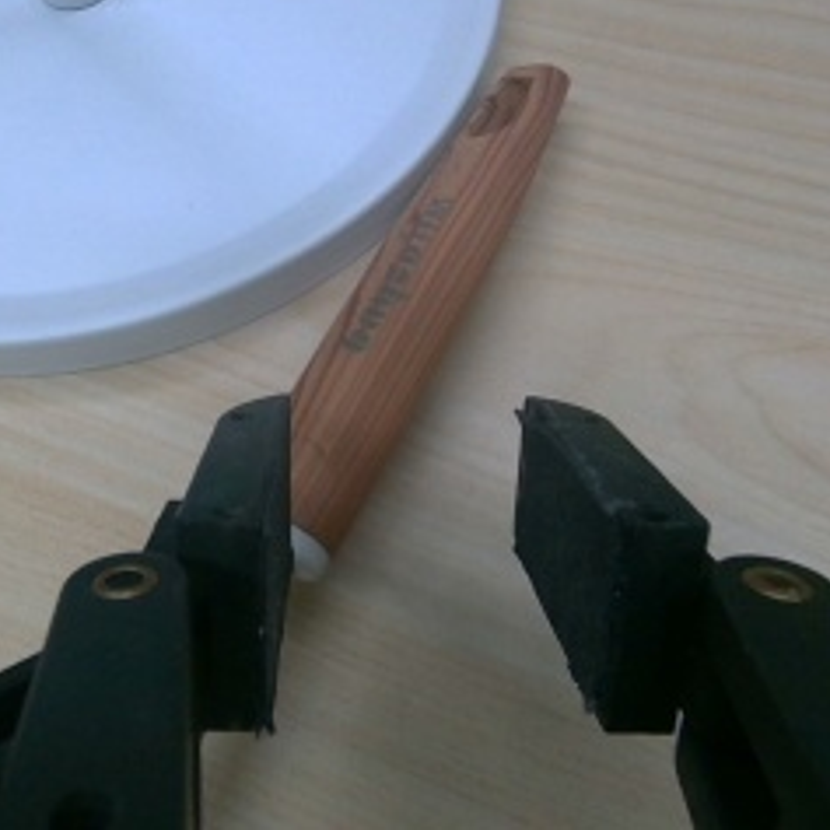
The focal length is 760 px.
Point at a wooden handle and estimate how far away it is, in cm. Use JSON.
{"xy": [362, 383], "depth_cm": 13.1}
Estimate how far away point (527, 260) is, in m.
0.159
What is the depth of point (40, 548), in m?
0.140
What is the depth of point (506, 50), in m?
0.185
